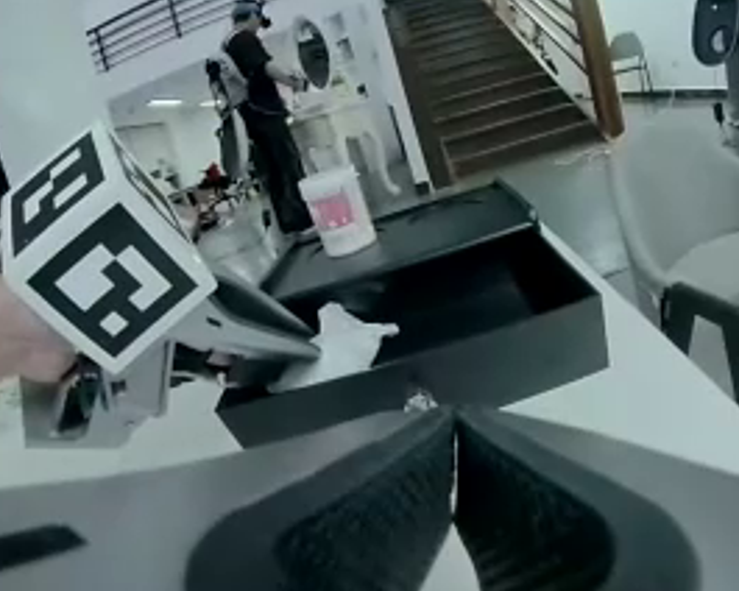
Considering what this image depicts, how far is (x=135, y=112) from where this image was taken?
618.2 centimetres

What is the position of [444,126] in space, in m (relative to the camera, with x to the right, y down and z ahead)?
(0.600, -1.393, 3.261)

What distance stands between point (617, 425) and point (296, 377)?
7.79 inches

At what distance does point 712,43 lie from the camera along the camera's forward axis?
5.199 feet

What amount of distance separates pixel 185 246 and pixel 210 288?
2.2 cm

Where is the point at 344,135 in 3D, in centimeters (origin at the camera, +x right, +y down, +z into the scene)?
(-20.4, -111.5, 284.8)

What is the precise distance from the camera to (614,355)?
251 mm

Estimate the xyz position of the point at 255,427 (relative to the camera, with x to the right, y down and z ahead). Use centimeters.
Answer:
(-7.1, 8.2, 26.6)

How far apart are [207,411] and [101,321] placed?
0.734 feet

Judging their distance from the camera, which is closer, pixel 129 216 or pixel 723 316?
pixel 129 216

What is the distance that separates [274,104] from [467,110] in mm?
1629

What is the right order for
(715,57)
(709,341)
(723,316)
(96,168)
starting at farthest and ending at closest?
(715,57), (709,341), (723,316), (96,168)

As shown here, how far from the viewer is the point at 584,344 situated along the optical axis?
23.2 cm

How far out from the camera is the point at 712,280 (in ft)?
2.21

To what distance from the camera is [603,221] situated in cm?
168.3

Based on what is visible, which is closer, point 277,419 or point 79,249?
point 79,249

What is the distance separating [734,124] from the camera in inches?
73.84

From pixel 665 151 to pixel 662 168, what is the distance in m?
0.04

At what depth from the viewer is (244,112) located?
2.78 m

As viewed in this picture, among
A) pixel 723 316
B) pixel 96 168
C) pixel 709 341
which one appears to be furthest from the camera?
pixel 709 341

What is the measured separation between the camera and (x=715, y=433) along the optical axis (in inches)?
6.75

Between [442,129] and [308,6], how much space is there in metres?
3.03
